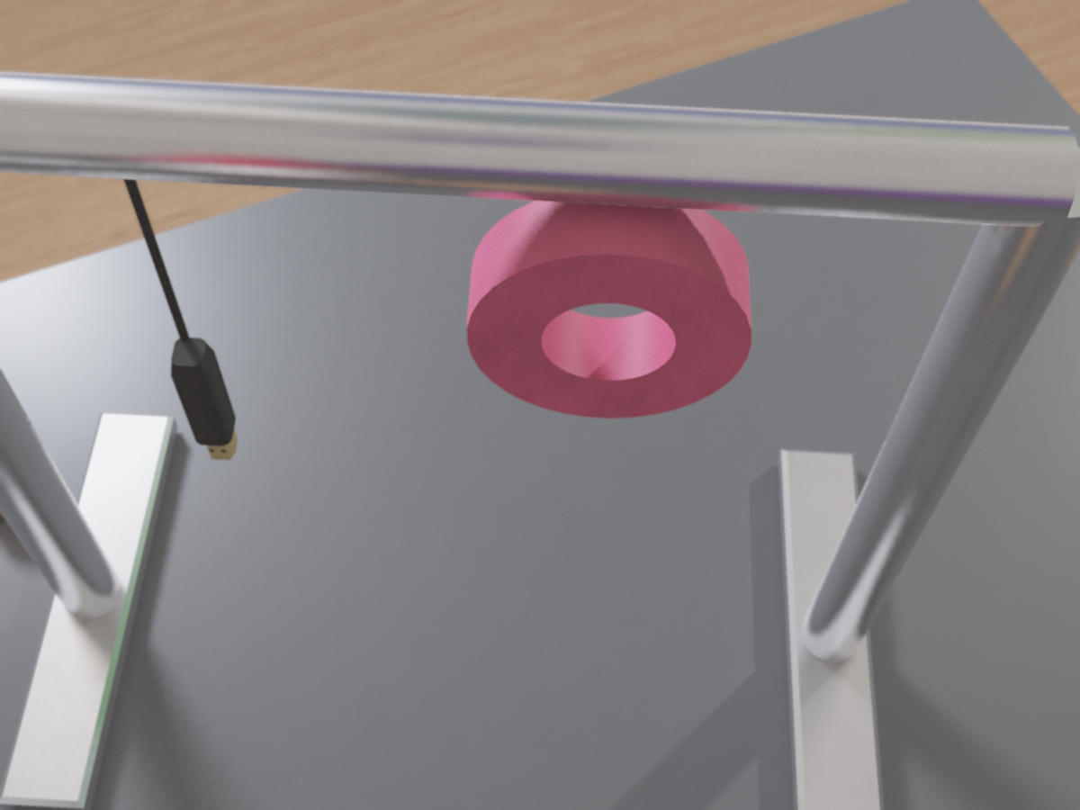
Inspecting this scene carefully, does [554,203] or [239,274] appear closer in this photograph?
[554,203]

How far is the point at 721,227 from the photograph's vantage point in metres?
0.317

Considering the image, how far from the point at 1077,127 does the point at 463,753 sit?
427 mm

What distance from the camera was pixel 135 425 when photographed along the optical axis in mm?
555

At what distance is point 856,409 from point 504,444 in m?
0.150

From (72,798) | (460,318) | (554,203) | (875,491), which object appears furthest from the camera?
(460,318)

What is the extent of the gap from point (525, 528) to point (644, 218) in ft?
0.851

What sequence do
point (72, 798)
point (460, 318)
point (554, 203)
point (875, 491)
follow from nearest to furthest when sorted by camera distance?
1. point (554, 203)
2. point (875, 491)
3. point (72, 798)
4. point (460, 318)

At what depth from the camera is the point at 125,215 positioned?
1.637 m

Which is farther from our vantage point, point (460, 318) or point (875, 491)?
point (460, 318)

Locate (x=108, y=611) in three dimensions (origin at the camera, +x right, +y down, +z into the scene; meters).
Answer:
(-0.161, 0.077, 0.512)

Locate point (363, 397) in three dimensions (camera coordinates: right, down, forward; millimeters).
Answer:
(-75, -3, 578)

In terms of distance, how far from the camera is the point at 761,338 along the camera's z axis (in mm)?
598

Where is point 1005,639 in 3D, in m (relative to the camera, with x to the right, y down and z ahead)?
(0.178, 0.090, 0.525)

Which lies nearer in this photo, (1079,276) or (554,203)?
(554,203)

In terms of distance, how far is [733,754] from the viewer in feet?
1.638

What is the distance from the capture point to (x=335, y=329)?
0.597 meters

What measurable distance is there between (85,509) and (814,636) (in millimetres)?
282

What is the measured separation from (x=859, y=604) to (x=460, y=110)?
0.249 m

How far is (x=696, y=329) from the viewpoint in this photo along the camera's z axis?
0.322m

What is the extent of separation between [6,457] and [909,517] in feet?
0.890

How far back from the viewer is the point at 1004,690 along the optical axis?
1.687 feet

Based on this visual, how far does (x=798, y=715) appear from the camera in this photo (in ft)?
1.626
